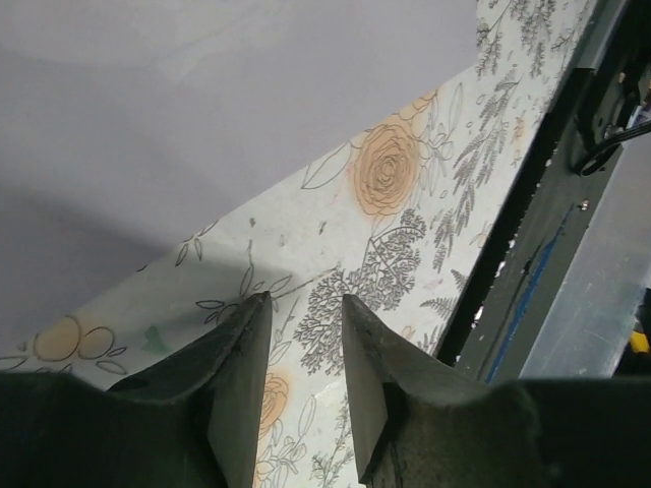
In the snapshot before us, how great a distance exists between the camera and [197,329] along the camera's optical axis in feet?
0.447

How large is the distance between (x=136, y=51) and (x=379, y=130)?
0.093 metres

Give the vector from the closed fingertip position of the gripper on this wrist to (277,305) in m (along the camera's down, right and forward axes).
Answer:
(0.002, -0.009, 0.008)

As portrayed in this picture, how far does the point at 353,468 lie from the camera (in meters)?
0.230

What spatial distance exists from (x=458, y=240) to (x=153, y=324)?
0.164m

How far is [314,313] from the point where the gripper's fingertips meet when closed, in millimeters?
25

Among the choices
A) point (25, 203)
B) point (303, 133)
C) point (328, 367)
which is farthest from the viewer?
point (328, 367)

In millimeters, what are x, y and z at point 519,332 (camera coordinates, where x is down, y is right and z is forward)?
(67, 145, 333)

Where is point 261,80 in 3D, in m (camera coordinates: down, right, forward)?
(-0.047, -0.018, 0.126)

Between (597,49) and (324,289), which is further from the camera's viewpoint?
(597,49)

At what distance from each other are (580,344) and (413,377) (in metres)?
0.489

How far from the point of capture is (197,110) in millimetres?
115

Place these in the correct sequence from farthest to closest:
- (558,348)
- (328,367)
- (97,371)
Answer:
(558,348) → (328,367) → (97,371)

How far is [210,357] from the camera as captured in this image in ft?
0.289

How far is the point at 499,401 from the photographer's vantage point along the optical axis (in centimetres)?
3.4

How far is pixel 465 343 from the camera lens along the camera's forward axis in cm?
27.7

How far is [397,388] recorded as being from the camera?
7.1cm

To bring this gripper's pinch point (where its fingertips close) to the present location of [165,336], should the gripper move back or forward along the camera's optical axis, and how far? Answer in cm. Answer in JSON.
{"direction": "back", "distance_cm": 2.0}

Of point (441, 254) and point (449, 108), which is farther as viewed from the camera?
point (441, 254)

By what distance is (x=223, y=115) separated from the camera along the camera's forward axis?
0.396ft

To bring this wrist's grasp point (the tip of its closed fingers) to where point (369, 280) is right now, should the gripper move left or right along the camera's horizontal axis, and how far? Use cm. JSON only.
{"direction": "right", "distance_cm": 2.7}

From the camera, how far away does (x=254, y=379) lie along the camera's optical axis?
0.116 metres

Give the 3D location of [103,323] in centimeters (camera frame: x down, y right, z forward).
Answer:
(2.1, -6.0, 11.4)

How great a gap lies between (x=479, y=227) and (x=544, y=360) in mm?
231

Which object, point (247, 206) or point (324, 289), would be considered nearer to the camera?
point (247, 206)

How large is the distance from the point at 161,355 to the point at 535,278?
0.279 metres

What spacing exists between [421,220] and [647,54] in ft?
0.770
